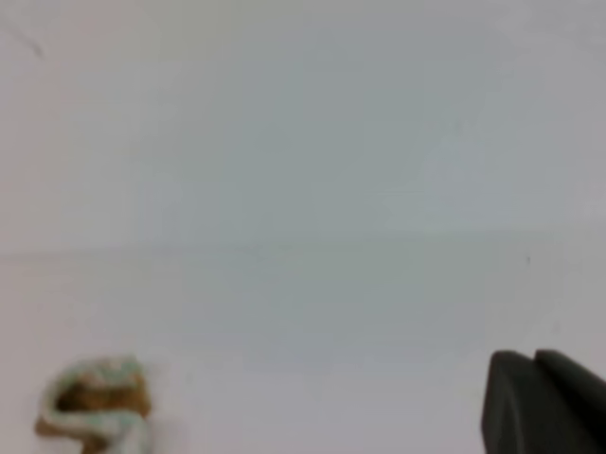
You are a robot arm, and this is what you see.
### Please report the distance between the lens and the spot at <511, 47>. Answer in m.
0.546 m.

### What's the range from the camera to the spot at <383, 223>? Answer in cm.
62.5 cm.

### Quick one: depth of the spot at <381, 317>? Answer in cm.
52.5 cm.

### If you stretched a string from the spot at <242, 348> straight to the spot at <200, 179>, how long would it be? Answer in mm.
193 mm.

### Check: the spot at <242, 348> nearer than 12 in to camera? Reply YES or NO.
NO.

